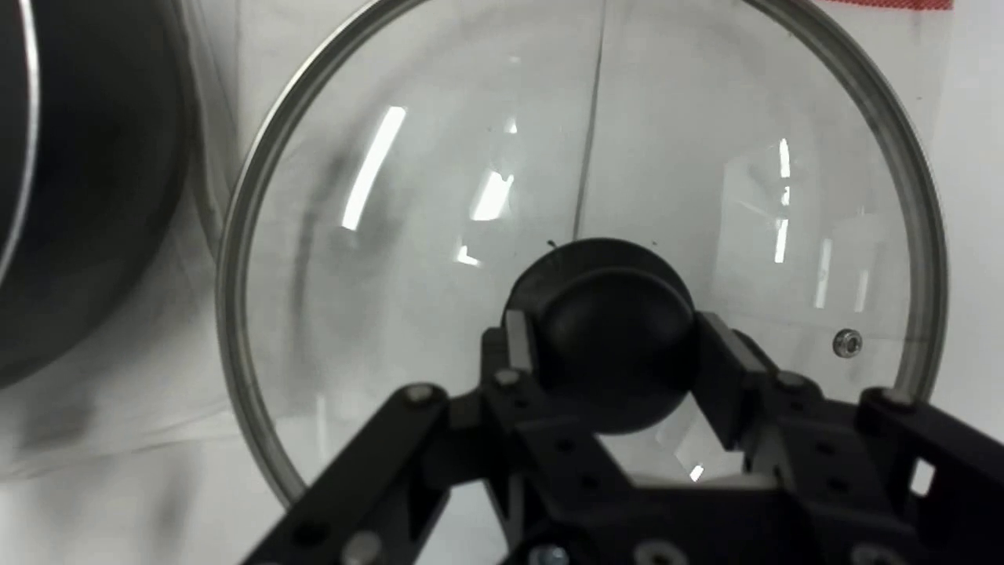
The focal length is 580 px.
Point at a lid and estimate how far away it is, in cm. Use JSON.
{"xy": [681, 126], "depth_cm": 24.4}
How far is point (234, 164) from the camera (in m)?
0.24
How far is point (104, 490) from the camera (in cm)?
26.7
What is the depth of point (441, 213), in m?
0.25
